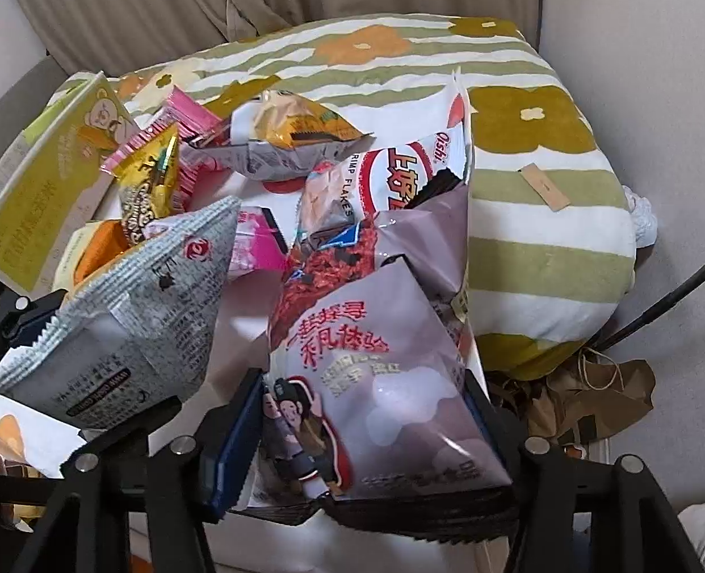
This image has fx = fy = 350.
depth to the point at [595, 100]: 66.3 cm
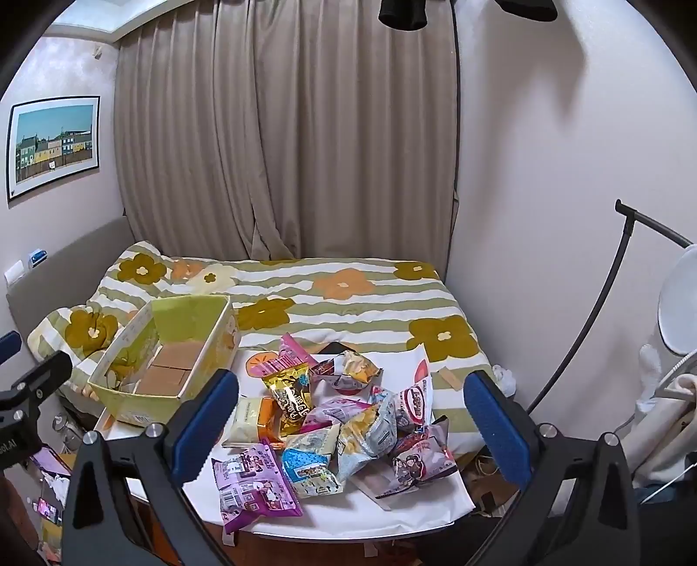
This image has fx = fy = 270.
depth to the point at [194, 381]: 35.9 cm
